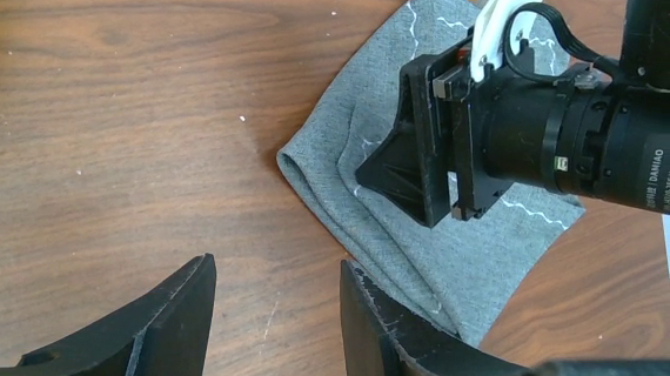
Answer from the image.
Query: Is the gap between the fingertips and the cloth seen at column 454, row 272 smaller than 40 cm? Answer yes or no.
Result: yes
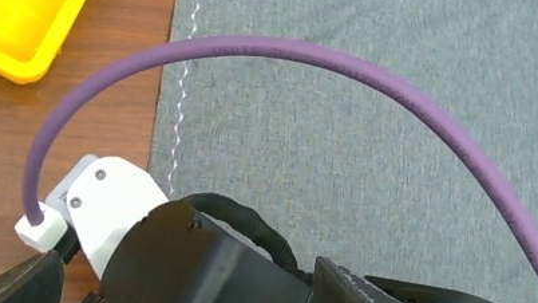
Query: Is the gap between the fingertips and the yellow tray seen at column 2, row 6 smaller than 16 cm? Answer yes or no.
Result: no
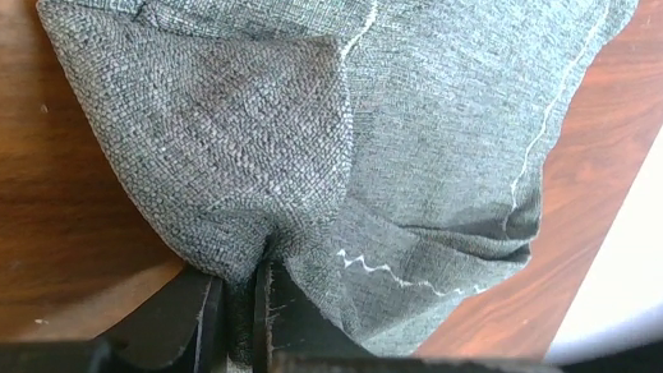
Query: Is the gap between the fingertips and the grey-green stitched cloth napkin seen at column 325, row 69 smaller than 10 cm? Answer yes or no.
Result: yes
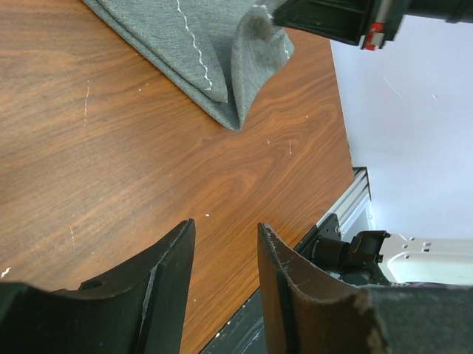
Query: Is the gap between the fingertips and the cloth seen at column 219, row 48 smaller than 60 cm? Answer yes or no.
Result: yes
